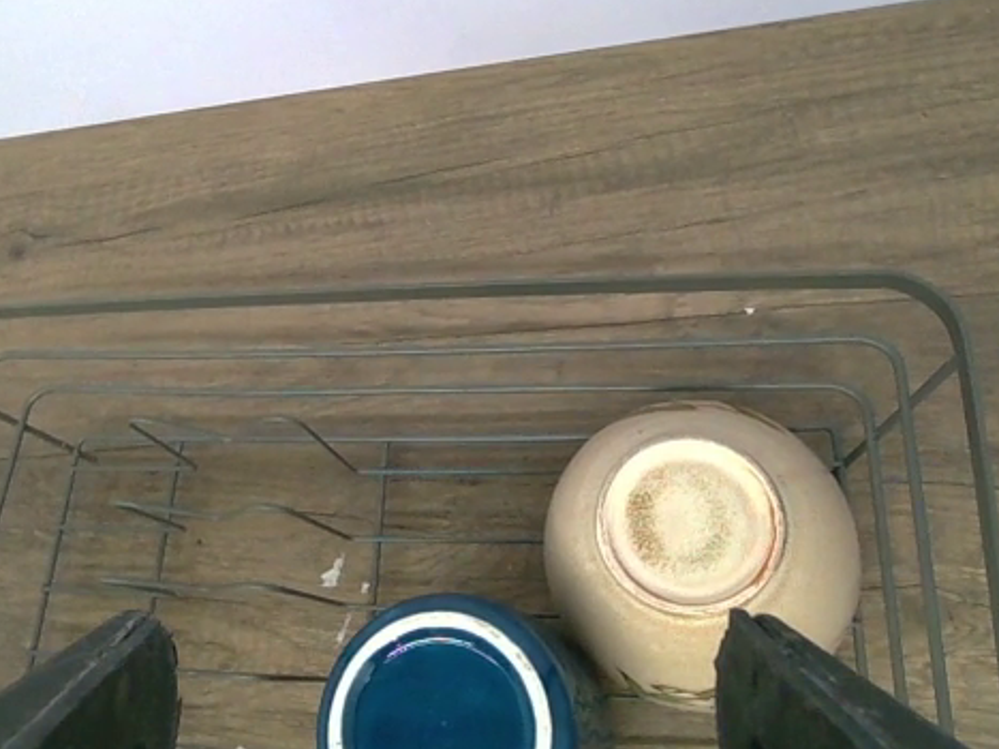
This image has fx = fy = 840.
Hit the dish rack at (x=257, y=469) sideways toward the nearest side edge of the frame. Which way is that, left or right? Left
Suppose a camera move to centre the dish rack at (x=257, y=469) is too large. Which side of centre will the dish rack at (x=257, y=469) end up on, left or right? Right
